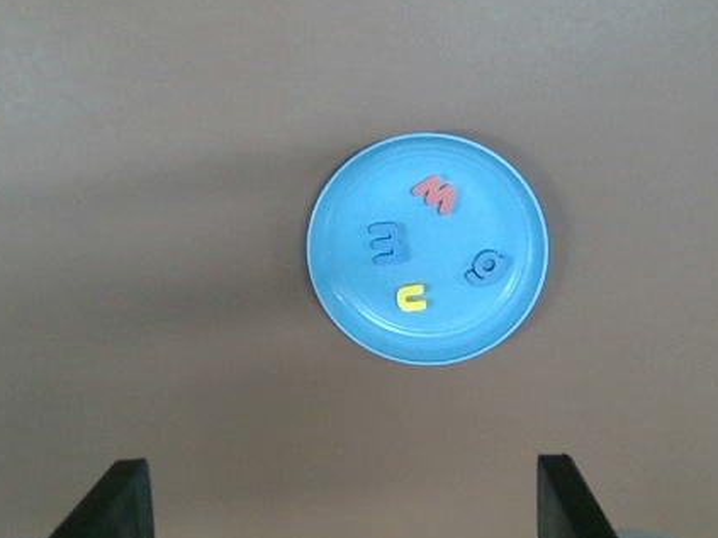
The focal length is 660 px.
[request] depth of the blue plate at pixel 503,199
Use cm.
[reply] 53.5
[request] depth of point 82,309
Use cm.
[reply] 62.0
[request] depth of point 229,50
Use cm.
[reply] 52.9
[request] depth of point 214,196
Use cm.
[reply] 57.0
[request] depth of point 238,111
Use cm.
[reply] 54.4
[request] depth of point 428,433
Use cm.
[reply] 61.3
